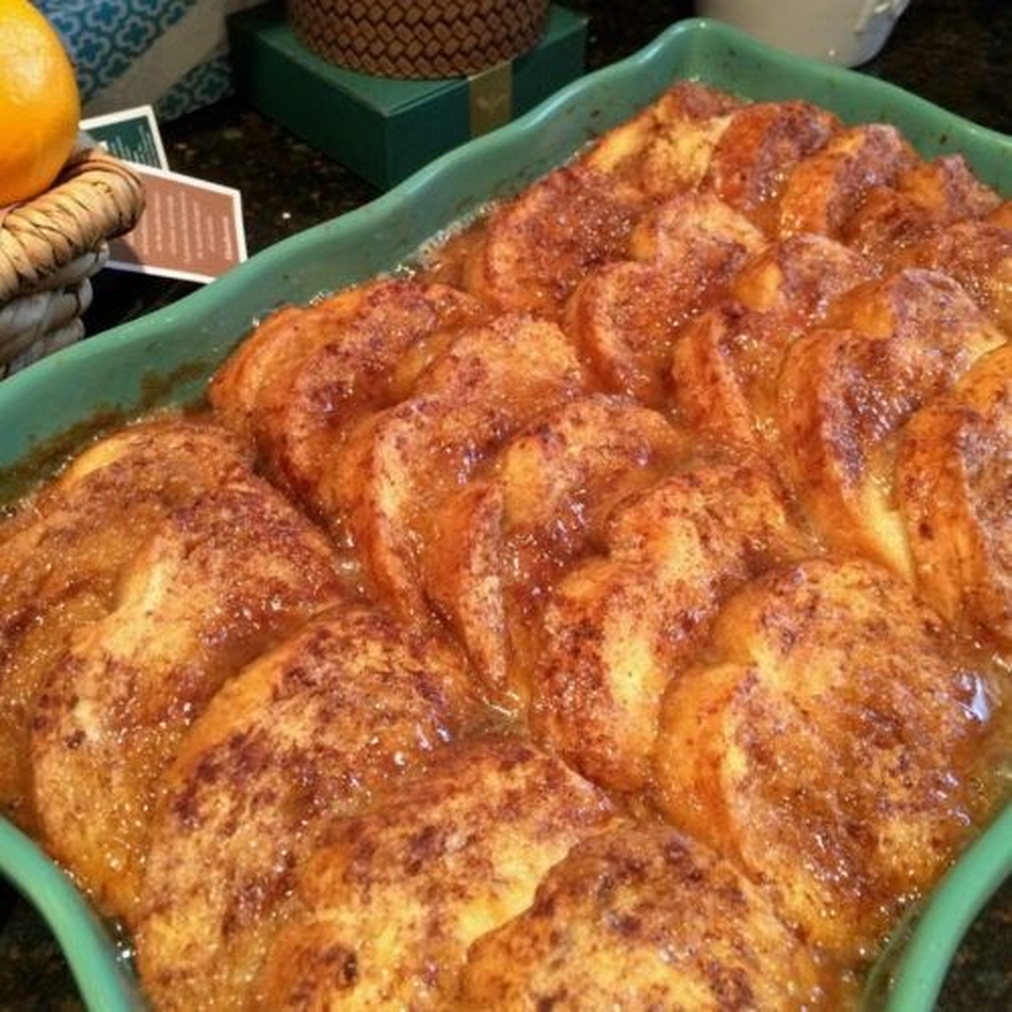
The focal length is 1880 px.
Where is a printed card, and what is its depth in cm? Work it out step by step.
Position in the image: (183, 229)
Opposite edges: (110, 243), (241, 217)
Span in pixels = √((241 − 110)² + (243 − 217)²) = 134 px
True span ≈ 6.5 cm
Depth = focal length × true span / span in pixels = 1880 × 6.5 / 134 = 91.2 cm
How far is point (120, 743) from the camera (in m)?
0.648
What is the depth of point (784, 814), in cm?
63.4
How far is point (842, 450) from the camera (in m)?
0.709
